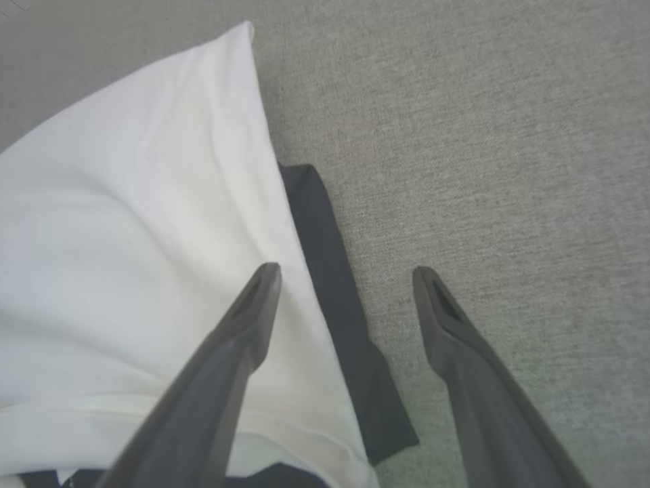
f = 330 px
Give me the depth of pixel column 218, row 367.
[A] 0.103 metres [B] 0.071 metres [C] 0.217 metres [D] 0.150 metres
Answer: B
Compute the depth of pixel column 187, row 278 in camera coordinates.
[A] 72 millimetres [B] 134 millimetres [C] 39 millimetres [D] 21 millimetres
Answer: B
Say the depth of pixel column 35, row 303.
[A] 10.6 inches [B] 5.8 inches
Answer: B
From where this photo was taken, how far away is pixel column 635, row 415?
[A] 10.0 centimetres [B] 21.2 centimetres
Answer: A
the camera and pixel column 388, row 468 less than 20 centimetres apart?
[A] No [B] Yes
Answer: B
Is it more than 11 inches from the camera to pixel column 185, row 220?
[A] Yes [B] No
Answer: B
